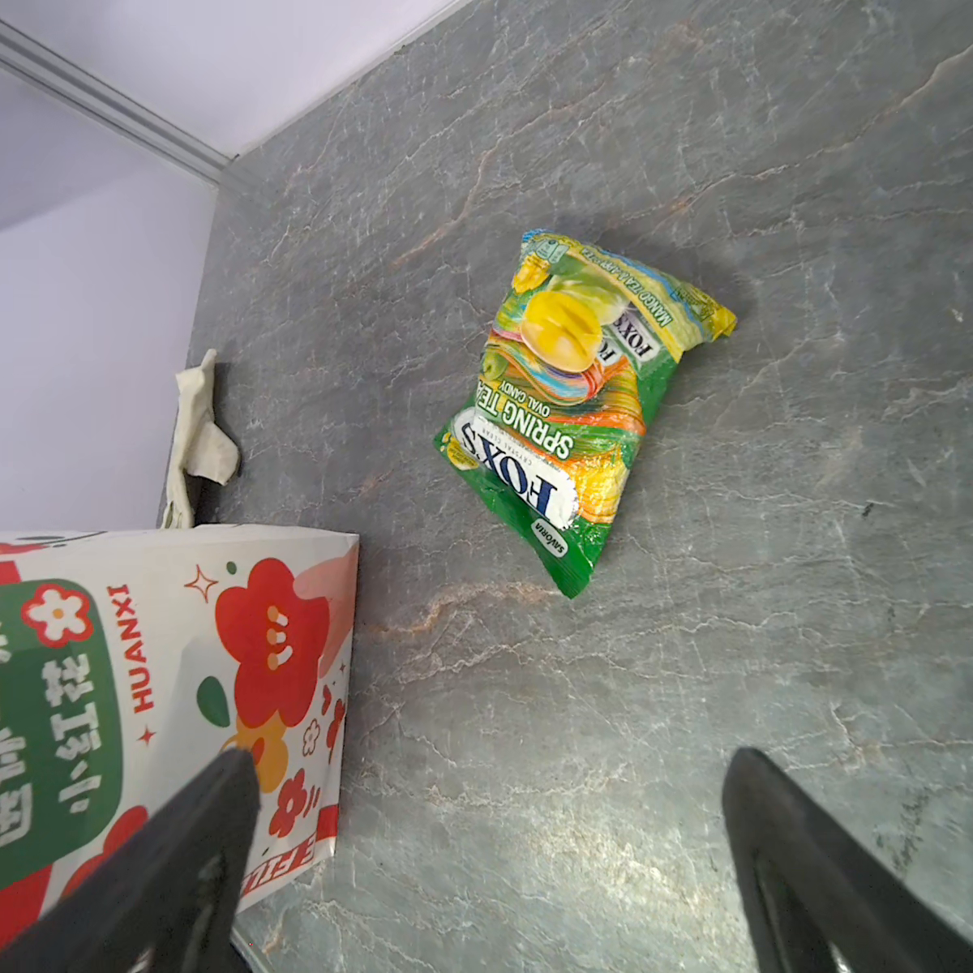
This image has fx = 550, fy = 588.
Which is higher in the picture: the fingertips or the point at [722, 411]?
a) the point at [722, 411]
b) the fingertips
a
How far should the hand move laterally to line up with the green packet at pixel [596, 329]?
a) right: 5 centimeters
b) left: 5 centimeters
a
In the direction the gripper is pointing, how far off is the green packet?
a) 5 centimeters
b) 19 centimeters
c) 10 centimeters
b
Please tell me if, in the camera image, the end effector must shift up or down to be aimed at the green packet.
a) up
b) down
a
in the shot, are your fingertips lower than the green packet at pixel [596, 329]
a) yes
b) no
a
